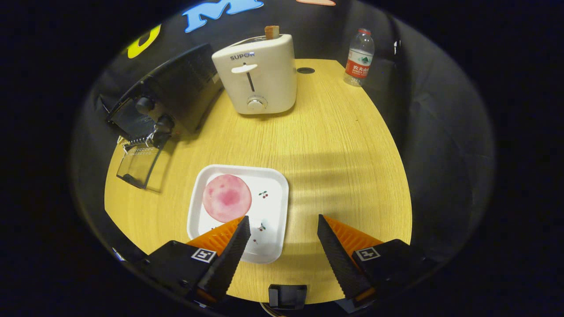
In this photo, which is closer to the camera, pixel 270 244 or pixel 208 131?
pixel 270 244

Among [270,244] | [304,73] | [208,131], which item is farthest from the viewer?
[304,73]

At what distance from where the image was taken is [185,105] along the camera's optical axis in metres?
0.211

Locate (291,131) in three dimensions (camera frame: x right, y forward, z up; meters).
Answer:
(0.009, 0.245, 0.058)

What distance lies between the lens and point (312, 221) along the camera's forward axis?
0.162 metres

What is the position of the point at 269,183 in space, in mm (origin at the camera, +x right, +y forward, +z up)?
(-23, 200, -38)

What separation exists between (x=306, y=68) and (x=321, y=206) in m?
0.475

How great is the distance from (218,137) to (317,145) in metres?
0.194

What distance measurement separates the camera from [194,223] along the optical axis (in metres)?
0.168

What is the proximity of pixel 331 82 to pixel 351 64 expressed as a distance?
92 millimetres

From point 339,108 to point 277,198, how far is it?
23.5 centimetres

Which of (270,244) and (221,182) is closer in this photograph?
(270,244)

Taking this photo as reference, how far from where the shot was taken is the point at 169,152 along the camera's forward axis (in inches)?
10.68

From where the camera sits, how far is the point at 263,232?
161 mm

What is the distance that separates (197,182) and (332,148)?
0.748 feet

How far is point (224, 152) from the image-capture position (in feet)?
0.793

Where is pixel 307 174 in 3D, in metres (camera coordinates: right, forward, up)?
(0.030, 0.200, -0.022)

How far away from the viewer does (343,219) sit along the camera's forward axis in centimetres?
15.8

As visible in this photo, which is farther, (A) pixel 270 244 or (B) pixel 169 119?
(B) pixel 169 119

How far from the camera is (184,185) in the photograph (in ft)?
0.714

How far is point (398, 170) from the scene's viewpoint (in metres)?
0.176

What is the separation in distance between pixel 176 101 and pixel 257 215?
0.884ft

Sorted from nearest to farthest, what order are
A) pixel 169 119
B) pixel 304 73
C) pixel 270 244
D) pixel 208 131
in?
pixel 270 244 < pixel 169 119 < pixel 208 131 < pixel 304 73
